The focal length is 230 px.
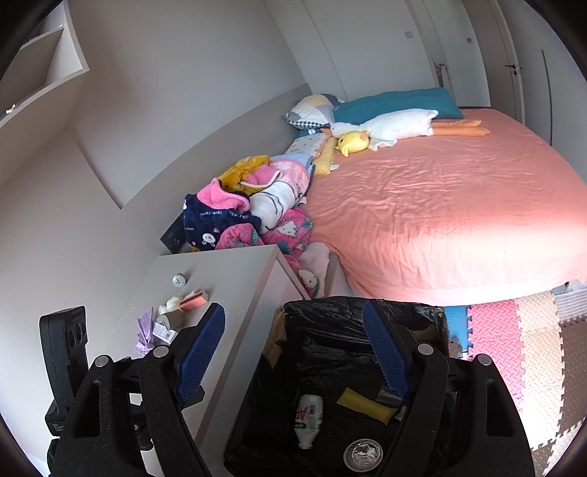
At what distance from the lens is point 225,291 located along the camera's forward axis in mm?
421

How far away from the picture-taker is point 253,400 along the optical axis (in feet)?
1.098

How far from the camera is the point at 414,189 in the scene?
0.842 m

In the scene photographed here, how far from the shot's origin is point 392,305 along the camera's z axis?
13.80 inches

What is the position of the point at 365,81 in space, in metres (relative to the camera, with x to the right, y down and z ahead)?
(0.847, -1.951, 2.033)

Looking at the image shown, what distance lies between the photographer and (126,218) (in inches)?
22.85

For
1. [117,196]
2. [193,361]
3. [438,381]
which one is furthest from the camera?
[117,196]

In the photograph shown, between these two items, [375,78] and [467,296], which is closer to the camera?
[467,296]

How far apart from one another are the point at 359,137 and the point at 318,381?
4.262 ft

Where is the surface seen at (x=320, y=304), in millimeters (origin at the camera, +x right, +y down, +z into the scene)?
(51, 110, 420)

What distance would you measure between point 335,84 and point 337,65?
26.1 centimetres

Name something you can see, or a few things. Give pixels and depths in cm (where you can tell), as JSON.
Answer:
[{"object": "round lid", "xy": [363, 455]}, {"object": "yellow packet", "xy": [367, 406], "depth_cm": 38.6}, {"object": "black bag", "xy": [333, 315], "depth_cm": 41.0}, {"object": "white AD bottle", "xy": [309, 417], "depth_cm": 40.2}]

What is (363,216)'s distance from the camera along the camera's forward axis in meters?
0.852

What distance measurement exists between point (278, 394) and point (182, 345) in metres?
0.422

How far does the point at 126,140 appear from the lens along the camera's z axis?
55.8 centimetres

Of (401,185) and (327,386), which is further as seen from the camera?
(401,185)

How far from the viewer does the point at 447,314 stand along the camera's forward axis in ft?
2.727

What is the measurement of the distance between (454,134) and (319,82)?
1871mm
